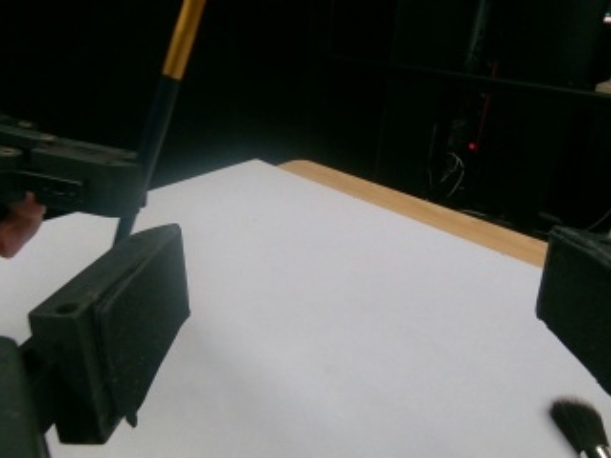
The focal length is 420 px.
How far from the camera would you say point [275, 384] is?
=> 27.8 cm
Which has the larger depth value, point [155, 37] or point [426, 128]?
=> point [426, 128]
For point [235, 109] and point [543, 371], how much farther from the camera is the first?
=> 116.5 cm
